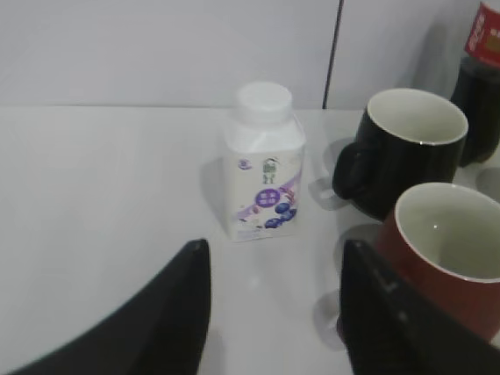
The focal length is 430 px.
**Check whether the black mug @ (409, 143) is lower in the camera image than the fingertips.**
No

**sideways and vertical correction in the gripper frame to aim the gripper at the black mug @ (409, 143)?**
Right 105 millimeters / down 38 millimeters

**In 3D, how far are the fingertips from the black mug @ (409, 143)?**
Around 238 millimeters

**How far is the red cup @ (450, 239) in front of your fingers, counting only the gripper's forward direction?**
Around 158 millimeters

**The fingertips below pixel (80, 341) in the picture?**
No

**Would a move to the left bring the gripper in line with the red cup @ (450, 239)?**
No

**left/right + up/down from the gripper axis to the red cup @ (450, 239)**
Right 123 millimeters / down 89 millimeters

